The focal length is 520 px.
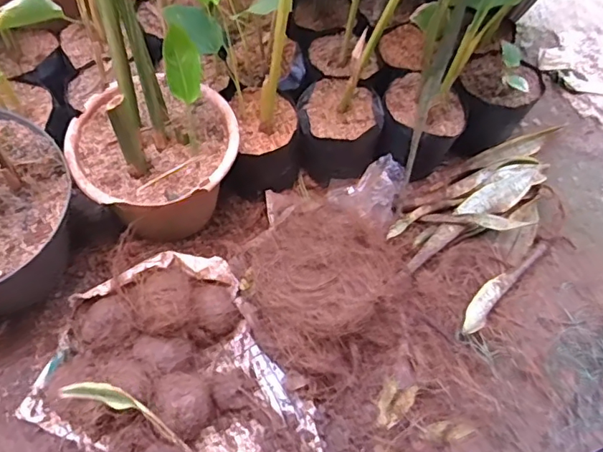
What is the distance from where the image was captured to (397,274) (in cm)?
91.6

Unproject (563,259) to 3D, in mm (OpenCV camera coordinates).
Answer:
(486, 63, 1021)

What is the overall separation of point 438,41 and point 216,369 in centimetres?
72.5

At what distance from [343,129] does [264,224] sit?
233 millimetres

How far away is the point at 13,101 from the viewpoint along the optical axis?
34.15 inches

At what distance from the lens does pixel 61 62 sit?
3.207 feet

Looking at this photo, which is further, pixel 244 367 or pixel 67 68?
pixel 67 68

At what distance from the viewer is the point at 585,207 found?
1.087 meters

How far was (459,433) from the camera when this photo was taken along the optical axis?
2.834 ft

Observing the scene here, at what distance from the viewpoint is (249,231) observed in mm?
1002

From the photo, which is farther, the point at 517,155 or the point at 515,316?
the point at 517,155

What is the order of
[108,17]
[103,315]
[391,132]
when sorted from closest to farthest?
[108,17]
[103,315]
[391,132]

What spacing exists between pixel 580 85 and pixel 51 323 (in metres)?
1.260

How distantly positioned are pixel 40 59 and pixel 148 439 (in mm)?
732

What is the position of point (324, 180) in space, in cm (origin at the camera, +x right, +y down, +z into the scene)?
(4.4, -9.2, 106.1)

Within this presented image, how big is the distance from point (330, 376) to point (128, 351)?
1.068 ft

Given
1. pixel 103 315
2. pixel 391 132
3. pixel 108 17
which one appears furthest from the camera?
pixel 391 132

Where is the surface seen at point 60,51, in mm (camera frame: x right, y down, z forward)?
(-469, -340, 980)

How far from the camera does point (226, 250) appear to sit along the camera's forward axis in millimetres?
934

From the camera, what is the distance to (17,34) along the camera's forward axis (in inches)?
38.34

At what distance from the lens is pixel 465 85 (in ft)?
3.450

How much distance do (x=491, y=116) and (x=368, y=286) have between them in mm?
515
